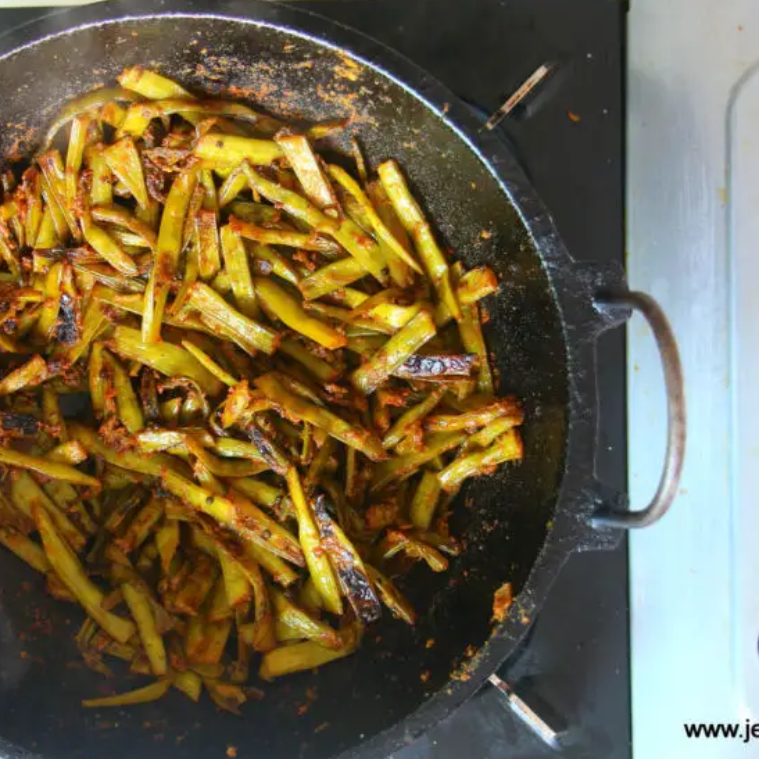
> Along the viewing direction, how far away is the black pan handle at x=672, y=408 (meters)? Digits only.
0.391
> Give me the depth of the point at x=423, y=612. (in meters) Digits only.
0.486
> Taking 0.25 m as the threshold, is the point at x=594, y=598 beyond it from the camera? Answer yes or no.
Yes
